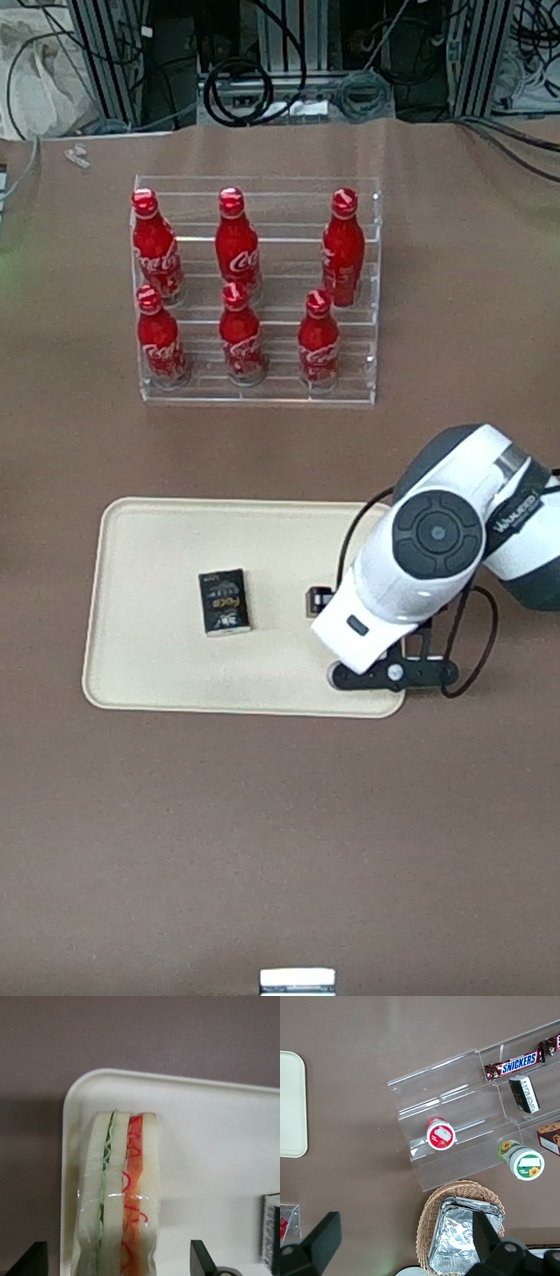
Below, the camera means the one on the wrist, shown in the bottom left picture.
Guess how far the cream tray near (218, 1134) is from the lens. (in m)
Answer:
I'd estimate 0.219m.
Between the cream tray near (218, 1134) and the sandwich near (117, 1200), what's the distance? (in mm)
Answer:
approx 118mm
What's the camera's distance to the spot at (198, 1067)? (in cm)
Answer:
Roughly 20.9cm.
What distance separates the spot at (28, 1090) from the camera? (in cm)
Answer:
Approximately 20.3cm.
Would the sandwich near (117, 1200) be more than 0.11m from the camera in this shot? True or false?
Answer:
true
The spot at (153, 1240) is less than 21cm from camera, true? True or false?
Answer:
true
